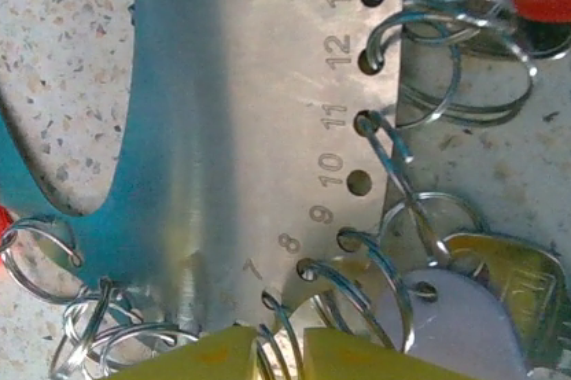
[request] How far to the left or right of where the gripper is pointing is the pale tag at (x=476, y=327)?
[1] right 3.1 cm
[2] left 3.1 cm
[reply] [1] right 3.1 cm
[request] To aim straight at the pale tag at (x=476, y=327), how far up or down in the tool frame should the gripper travel in cm?
[reply] up 0.9 cm
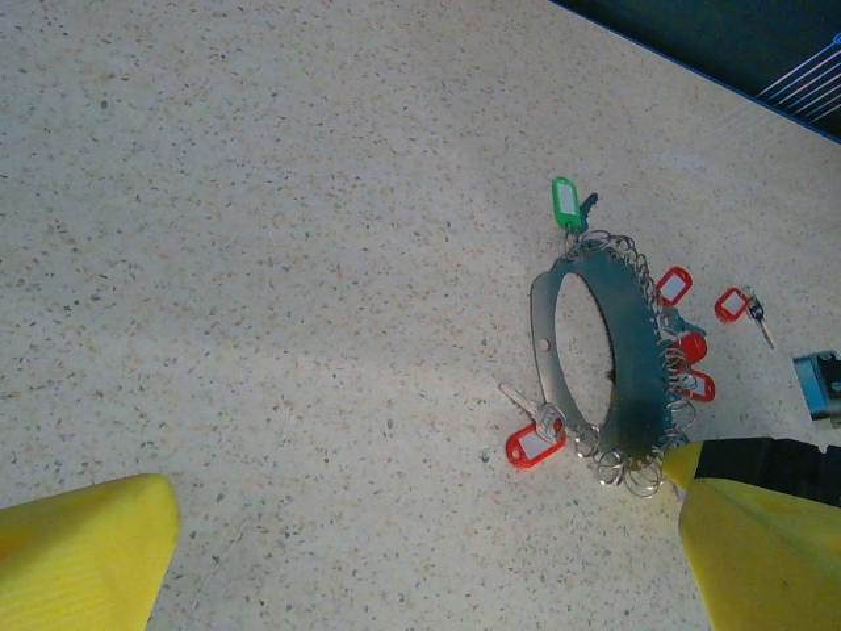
[request] How far to the left or right of where the gripper is pointing is the green tag at (x=565, y=200)?
[1] left 10.8 cm
[2] right 10.8 cm
[reply] [2] right 10.8 cm
